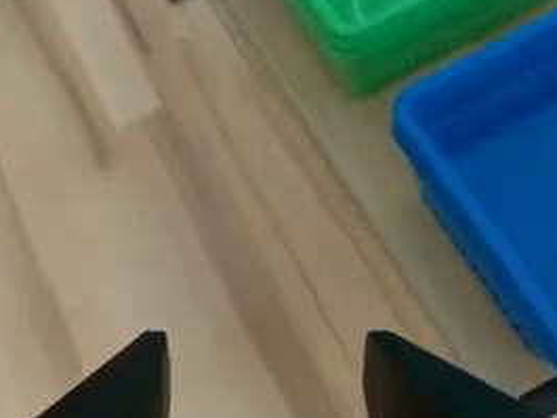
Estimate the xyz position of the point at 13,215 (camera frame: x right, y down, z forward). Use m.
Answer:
(-0.199, 0.005, 0.497)

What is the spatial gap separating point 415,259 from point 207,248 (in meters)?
0.201

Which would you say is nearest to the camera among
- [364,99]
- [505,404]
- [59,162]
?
[505,404]

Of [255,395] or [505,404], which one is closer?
[505,404]

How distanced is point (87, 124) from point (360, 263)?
0.235 metres

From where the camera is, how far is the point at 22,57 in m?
0.555

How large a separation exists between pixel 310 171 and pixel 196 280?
11.2cm

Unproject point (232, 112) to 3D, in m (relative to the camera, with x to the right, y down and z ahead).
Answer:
(-0.036, -0.072, 0.517)

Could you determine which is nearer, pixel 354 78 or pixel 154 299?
pixel 354 78

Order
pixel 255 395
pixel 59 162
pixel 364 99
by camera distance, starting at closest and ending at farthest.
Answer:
pixel 364 99 < pixel 255 395 < pixel 59 162

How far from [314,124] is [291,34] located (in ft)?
0.179

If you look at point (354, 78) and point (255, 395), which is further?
point (255, 395)

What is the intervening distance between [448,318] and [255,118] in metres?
0.262

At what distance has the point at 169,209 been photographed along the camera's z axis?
48.9 centimetres

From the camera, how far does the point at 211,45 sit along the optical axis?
1.783 ft

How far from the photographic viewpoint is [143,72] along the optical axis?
539 mm

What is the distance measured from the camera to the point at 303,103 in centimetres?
34.2

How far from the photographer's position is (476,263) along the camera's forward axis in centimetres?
28.0

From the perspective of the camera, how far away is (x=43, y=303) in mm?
467

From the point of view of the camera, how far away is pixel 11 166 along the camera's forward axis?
20.25 inches

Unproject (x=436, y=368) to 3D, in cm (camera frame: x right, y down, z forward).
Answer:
(2.1, 2.1, 9.2)

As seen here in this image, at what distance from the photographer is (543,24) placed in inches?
10.36

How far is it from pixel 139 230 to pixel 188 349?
95 millimetres
